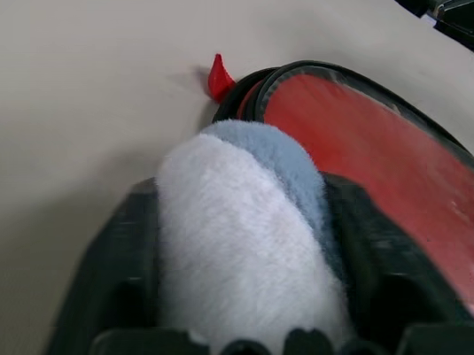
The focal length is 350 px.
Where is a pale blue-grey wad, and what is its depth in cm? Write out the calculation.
Pixel: (245, 231)
Opposite edges: (160, 240), (332, 235)
Apparent span = sqrt((332 - 160)^2 + (240 - 235)^2) = 172 px
True span: about 3.6 cm
Distance from the camera = focal length * true span / apparent span = 350 * 3.6 / 172 = 7.3 cm
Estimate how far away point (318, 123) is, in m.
0.196
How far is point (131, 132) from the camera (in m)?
0.156
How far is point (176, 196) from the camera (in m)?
0.078
